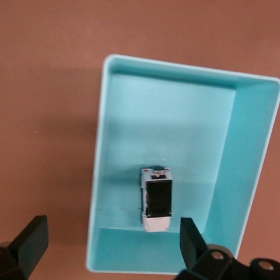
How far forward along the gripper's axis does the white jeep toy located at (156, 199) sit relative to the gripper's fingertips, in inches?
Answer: Roughly 8.2in.
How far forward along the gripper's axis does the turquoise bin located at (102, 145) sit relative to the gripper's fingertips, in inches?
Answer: Roughly 6.9in.
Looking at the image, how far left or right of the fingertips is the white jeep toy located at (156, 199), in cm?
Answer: Should be 5.6cm to the right.
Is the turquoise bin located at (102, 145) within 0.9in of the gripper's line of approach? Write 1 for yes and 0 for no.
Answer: 0
